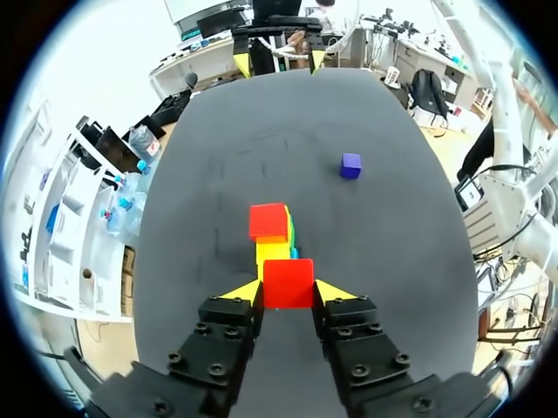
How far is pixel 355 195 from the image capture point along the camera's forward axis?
28.9 centimetres

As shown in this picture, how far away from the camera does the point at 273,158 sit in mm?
340

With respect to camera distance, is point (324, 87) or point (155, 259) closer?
point (155, 259)

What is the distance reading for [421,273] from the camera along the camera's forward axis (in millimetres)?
220

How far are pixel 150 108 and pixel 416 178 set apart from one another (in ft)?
9.605

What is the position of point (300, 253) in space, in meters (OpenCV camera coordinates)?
(0.019, 0.060, 0.262)

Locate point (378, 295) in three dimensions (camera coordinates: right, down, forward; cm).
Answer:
(13.1, 11.9, 22.1)

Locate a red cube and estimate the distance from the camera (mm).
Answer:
(288, 280), 104 mm

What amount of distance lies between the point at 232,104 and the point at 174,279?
473 millimetres

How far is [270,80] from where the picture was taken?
491 millimetres

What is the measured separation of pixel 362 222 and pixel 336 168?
10.8 cm

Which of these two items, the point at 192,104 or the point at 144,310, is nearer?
the point at 144,310

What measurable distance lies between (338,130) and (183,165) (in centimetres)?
36.1

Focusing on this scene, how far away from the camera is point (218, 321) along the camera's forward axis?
72 millimetres

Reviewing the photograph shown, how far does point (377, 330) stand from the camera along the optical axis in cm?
5.9

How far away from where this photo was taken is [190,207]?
1.049ft

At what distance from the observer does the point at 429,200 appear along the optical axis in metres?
0.266

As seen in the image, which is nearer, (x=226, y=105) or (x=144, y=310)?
(x=144, y=310)
